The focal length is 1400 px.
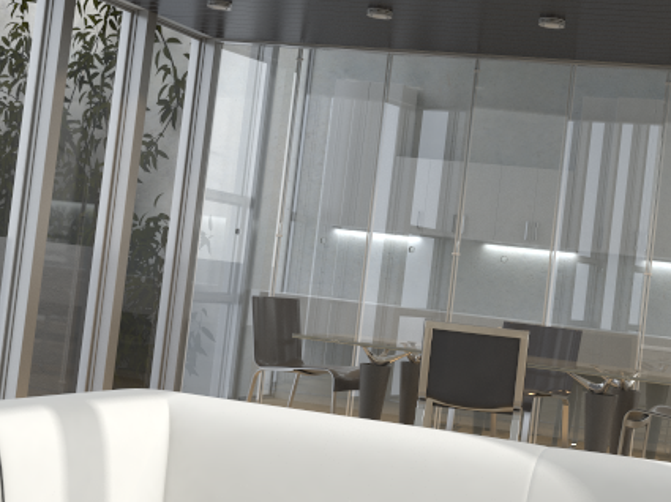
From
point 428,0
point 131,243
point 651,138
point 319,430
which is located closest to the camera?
point 319,430

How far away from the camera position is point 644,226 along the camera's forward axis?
8.99 metres

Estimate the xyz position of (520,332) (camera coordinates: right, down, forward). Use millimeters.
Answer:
(940, 416, 7094)

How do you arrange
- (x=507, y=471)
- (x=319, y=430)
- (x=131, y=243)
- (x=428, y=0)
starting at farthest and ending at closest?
(x=131, y=243)
(x=428, y=0)
(x=319, y=430)
(x=507, y=471)

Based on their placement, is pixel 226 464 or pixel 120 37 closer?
pixel 226 464

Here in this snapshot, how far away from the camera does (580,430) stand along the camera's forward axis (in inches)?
359

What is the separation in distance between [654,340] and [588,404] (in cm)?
173

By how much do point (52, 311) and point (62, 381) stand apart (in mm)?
481

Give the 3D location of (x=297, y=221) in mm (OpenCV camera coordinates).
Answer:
(-259, -206, 9995)

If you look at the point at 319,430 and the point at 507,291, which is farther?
the point at 507,291

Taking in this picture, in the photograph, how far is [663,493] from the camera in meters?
3.45

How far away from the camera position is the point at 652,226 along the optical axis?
8975 millimetres

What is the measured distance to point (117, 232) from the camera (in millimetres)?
9503

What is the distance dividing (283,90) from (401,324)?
6.21 feet

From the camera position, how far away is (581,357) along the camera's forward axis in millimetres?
9136

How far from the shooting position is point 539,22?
8102 millimetres

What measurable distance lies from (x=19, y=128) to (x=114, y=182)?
1041 mm

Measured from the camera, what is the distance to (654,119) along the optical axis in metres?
9.00

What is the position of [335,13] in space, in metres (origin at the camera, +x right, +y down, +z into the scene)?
(0.00, -1.46, 8.68)

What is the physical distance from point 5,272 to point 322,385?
2.38m

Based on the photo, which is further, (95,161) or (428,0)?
(95,161)

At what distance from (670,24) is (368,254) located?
301cm

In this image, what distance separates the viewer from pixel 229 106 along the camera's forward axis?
10303 mm
